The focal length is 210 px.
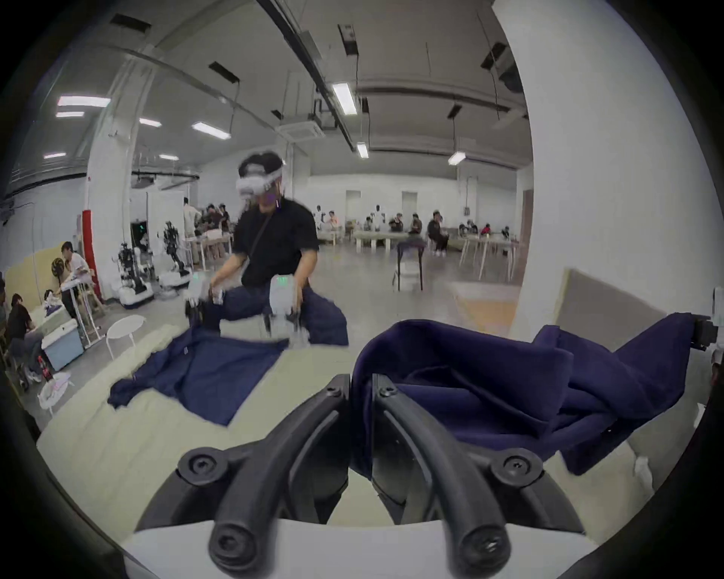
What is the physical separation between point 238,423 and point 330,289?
8.632 ft

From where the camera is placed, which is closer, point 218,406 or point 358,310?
point 218,406

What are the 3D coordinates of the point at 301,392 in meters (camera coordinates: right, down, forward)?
(-0.174, 0.289, 0.550)

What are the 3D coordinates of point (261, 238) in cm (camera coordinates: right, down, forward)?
(-51.2, -26.8, 99.7)

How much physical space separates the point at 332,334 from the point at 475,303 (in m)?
2.233

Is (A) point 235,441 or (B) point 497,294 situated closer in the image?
(A) point 235,441

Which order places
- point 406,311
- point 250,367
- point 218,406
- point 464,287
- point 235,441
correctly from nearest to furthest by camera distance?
point 235,441
point 218,406
point 250,367
point 406,311
point 464,287

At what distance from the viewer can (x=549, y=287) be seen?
0.857 meters

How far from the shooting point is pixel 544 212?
2.831ft

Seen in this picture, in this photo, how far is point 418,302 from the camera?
8.408 feet

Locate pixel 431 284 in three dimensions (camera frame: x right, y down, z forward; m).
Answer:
(1.101, -0.091, 3.282)

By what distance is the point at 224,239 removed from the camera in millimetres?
4131

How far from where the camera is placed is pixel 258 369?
0.628 meters

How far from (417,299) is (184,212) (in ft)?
18.134

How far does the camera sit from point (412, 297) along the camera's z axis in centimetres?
274.3

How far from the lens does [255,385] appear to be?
0.554 m

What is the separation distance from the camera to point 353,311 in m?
2.311

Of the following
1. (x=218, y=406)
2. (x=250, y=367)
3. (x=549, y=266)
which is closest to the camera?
(x=218, y=406)

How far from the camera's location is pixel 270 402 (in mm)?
499

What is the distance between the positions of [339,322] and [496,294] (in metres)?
2.802

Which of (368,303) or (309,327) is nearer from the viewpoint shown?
(309,327)

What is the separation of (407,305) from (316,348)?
184.8 centimetres

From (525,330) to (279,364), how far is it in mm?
1326
